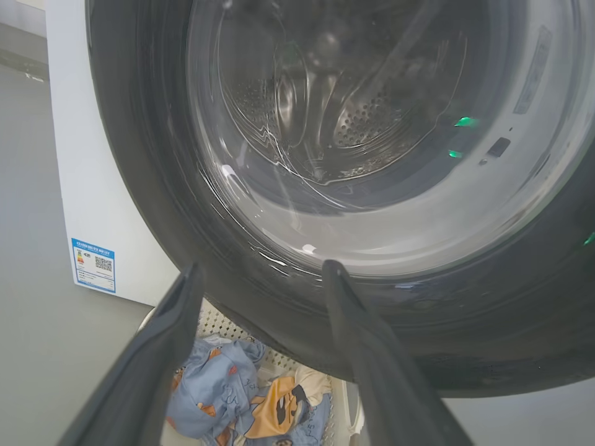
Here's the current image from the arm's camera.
quick q: pixel <241, 427> farther from cam than pixel <107, 183>?
yes
In this picture, how far from the camera is pixel <409, 74>? [cm] Answer in a sentence.
Pixel <409, 74> sits about 32.9 cm away.
Note to self: check how much farther pixel <30, 229> is from the camera than pixel <97, 234>. [cm] Tell me briefly.
Approximately 13.6 cm.
Need depth of pixel <209, 376> from the camera. [cm] Answer in a sentence.
That's 39.8 cm.
In the actual world, pixel <97, 234> is how far from pixel <409, 74>? [cm] Tell me briefly.
Best guess: 44.8 cm.
Estimate the distance between the camera and pixel <125, 280>. [cm] Tell me briefly.
Somewhere near 47.5 cm.
Based on this photo, what's the distance between pixel <30, 229> and pixel <107, 183>? [cm] Answer in a sentence.
The distance is about 35.1 cm.
